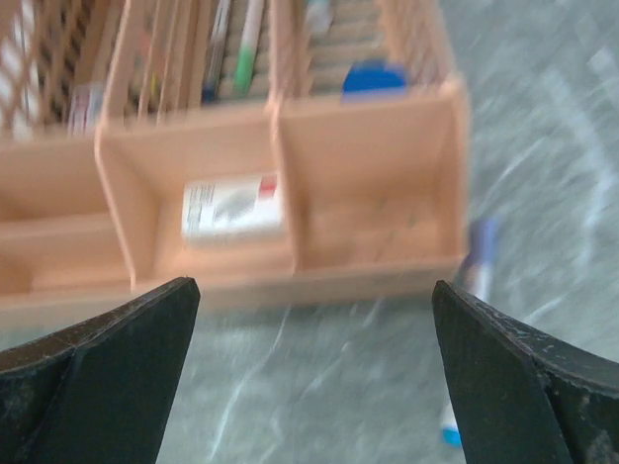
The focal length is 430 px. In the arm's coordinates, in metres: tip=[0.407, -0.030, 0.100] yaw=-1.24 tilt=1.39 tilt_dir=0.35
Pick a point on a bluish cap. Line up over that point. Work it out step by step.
Bluish cap: at (482, 247)
Spot straight below the gripper: (335, 353)
Error right in the picture ≈ 0.083 m
Error up in the picture ≈ 0.056 m
Picture right, in the arm's axes = (cos(yaw), sin(yaw)) = (cos(-1.24), sin(-1.24)) = (0.325, -0.946)
Picture up, in the arm's axes = (-sin(yaw), cos(yaw)) = (0.946, 0.325)
Move = error right × picture right + error up × picture up = 0.083 × (0.325, -0.946) + 0.056 × (0.946, 0.325) = (0.080, -0.060) m
Target = tip + move = (0.407, -0.030) + (0.080, -0.060) = (0.487, -0.090) m
Length of the move = √(0.080² + (-0.060)²) = 0.100 m
Lined up before the move (within 0.02 m)? 0.100 ≥ 0.02, so no
